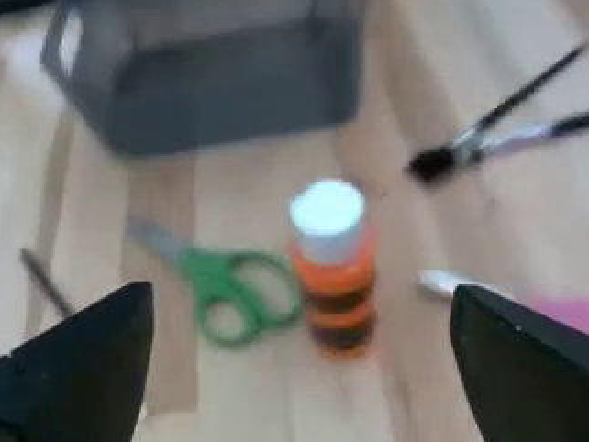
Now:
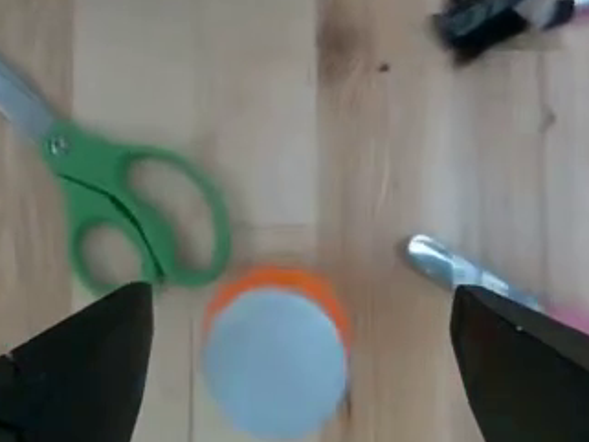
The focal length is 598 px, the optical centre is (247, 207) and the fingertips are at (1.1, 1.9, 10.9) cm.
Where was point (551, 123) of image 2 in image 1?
[491, 208]
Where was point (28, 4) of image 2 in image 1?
[169, 200]
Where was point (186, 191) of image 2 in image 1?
[271, 276]
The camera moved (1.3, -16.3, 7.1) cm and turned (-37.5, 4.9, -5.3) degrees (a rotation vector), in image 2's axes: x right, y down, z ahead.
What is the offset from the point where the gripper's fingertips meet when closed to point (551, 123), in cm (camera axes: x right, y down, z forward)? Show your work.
In image 1: (491, 208)
Lens distortion: small
Without the rotation = (491, 208) rotated by (37.5, -4.9, 5.3) degrees = (501, -212)
Shift in y = -212 − 123 = -335 px
Pixels from centre = -212 − 207 = -419 px
Depth = (focal length × move down − pixels from centre × move ahead) / shift = (598 × (-16.3) − (-419) × 7.1) / (-335) = (-9747.4 − (-2974.9)) / (-335) = -6772.5 / (-335) = 20.2 cm
Right of the camera = (x − centre x) × depth / focal length = (551 − 247) × 20.2 / 598 = 10.3 cm
Down from the camera = (y − centre y) × depth / focal length = (123 − 207) × 20.2 / 598 = -2.8 cm
From the fingertips = (right, down, depth) − fingertips = (10.3, -2.8, 20.2) − (1.1, 1.9, 10.9) = (9.2, -4.7, 9.3) cm
Between the fingers? no
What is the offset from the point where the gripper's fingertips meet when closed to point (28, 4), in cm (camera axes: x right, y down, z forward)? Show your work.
In image 1: (169, 200)
Lens distortion: small
Without the rotation = (169, 200) rotated by (37.5, -4.9, 5.3) degrees = (108, -281)
Shift in y = -281 − 4 = -285 px
Pixels from centre = -281 − 207 = -488 px
Depth = (focal length × move down − pixels from centre × move ahead) / shift = (598 × (-16.3) − (-488) × 7.1) / (-285) = (-9747.4 − (-3464.8)) / (-285) = -6282.6 / (-285) = 22.0 cm
Right of the camera = (x − centre x) × depth / focal length = (28 − 247) × 22.0 / 598 = -8.1 cm
Down from the camera = (y − centre y) × depth / focal length = (4 − 207) × 22.0 / 598 = -7.5 cm
From the fingertips = (right, down, depth) − fingertips = (-8.1, -7.5, 22.0) − (1.1, 1.9, 10.9) = (-9.2, -9.4, 11.1) cm
Between the fingers? no
